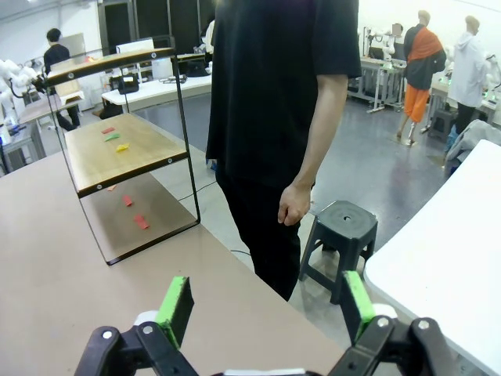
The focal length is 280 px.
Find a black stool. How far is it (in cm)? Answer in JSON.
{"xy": [340, 228], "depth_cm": 121.9}
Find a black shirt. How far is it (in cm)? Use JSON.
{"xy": [274, 94], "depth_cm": 61.3}
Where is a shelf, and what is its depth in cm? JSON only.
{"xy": [141, 157], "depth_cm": 48.4}
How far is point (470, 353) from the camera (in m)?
0.276
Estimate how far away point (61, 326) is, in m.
0.354
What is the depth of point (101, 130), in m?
0.642
